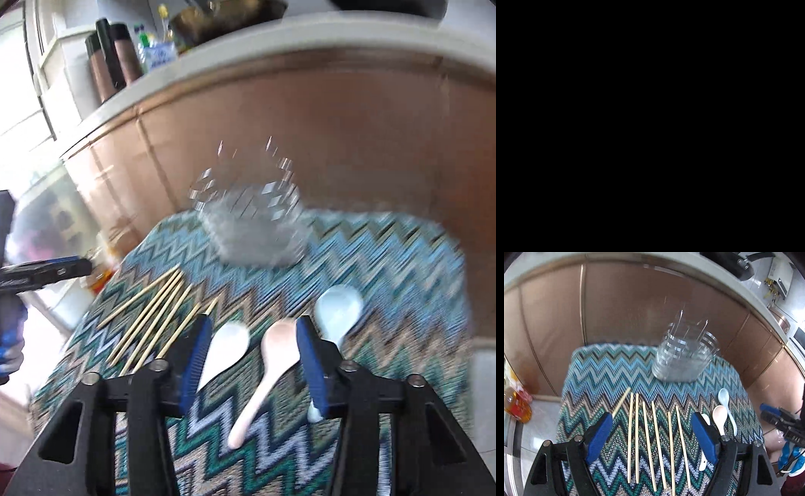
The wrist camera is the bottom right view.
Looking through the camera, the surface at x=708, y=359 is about 30 centimeters away.
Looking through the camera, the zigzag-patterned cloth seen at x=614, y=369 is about 30 centimeters away.
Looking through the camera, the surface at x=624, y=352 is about 35 centimeters away.
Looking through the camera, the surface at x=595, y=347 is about 34 centimeters away.
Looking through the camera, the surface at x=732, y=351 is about 49 centimeters away.
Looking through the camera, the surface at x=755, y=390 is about 75 centimeters away.
